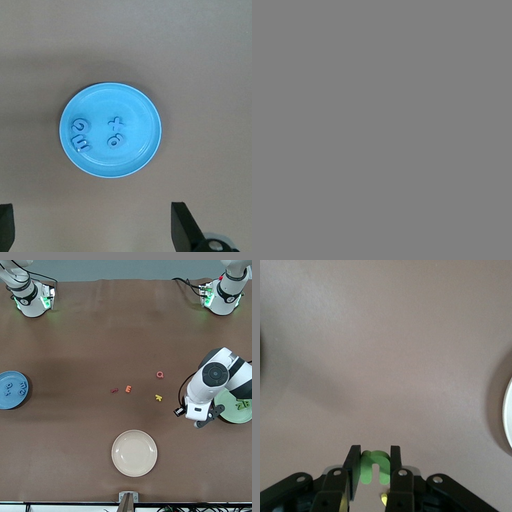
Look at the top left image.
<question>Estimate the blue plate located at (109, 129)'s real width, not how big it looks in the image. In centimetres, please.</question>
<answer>19.7 centimetres.</answer>
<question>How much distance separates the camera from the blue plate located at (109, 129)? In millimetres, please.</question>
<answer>539 millimetres.</answer>
